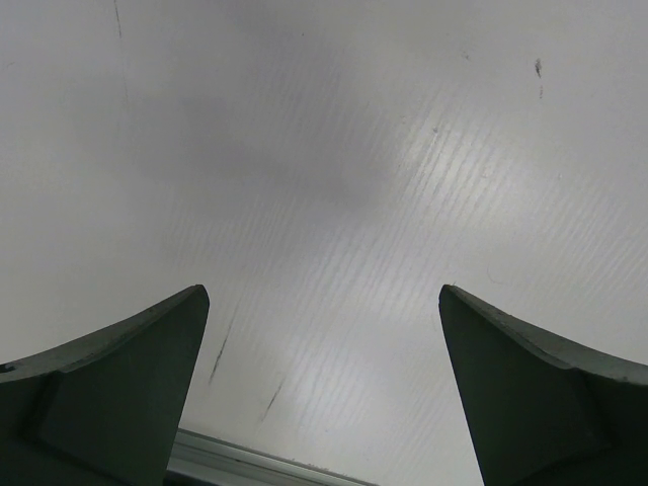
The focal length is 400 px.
### Is it more than 40mm from the camera to pixel (86, 401)? Return a boolean.
True

### ok so pixel (331, 447) and pixel (385, 28), which one is further away from the camera in this shot
Pixel (331, 447)

### Find the depth of pixel (24, 108).
181mm

### If you measured straight from pixel (24, 108) to pixel (478, 220) with a ruler, what would you get?
224mm

### How far does the camera sit from pixel (152, 160)?
189mm

### What is the depth value of pixel (478, 220)?
197mm

